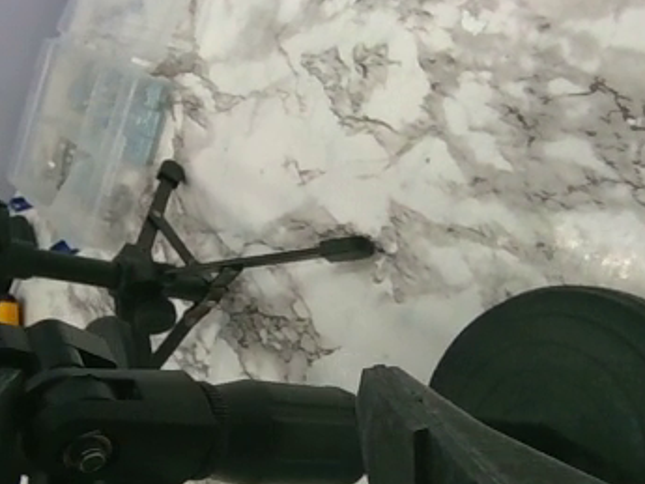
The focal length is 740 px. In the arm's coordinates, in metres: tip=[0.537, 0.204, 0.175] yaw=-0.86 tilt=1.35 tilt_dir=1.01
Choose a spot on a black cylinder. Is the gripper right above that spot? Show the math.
Black cylinder: at (288, 438)
Where the gripper would land: (566, 431)
Gap right in the image ≈ -0.009 m
Gap up in the image ≈ -0.008 m
Image right, in the arm's axes = (cos(yaw), sin(yaw)) = (cos(-0.86), sin(-0.86)) = (0.652, -0.758)
Image up, in the arm's axes = (-sin(yaw), cos(yaw)) = (0.758, 0.652)
Move = gap right × image right + gap up × image up = -0.009 × (0.652, -0.758) + (-0.008) × (0.758, 0.652) = (-0.012, 0.002) m
Target = tip + move = (0.537, 0.204) + (-0.012, 0.002) = (0.525, 0.206) m
Distance to move = √((-0.012)² + 0.002²) = 0.012 m
Lined up (within 0.02 m)? 0.012 < 0.02, so yes
